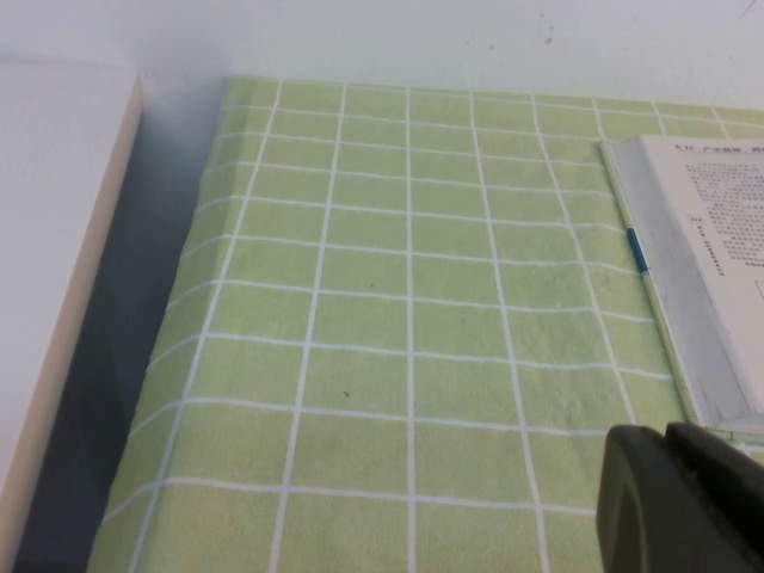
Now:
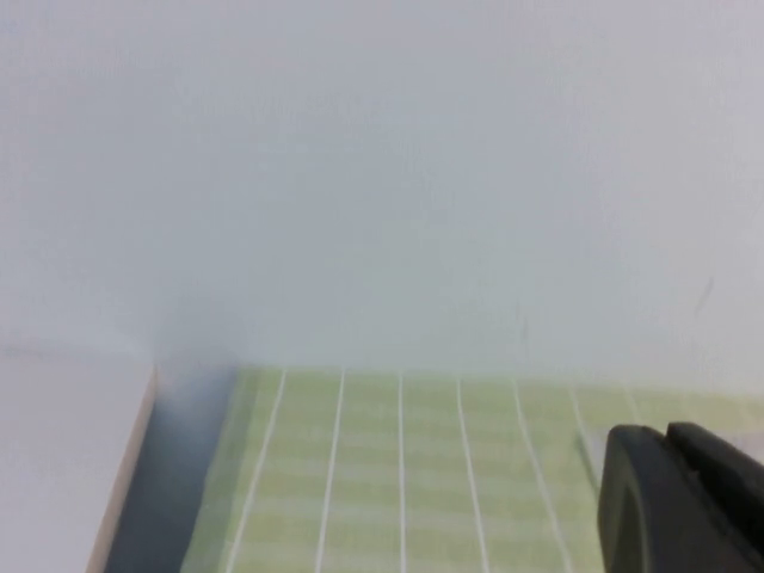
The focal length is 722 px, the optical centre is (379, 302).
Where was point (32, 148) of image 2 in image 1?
out of view
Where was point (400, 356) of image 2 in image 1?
[408, 63]
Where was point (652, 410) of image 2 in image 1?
[679, 120]
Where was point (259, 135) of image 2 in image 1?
out of view
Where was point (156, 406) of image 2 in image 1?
[144, 117]
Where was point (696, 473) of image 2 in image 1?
on the gripper
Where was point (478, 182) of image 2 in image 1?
out of view
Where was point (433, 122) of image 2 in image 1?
out of view
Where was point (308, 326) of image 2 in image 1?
[304, 26]
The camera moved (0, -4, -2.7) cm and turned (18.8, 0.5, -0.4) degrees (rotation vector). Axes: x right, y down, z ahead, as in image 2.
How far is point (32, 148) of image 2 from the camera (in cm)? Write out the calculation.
In image 1: out of view, so can't triangulate
Depth ≈ 52.0 cm
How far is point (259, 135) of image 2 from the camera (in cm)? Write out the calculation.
In image 1: out of view, so can't triangulate
Depth ≈ 52.2 cm
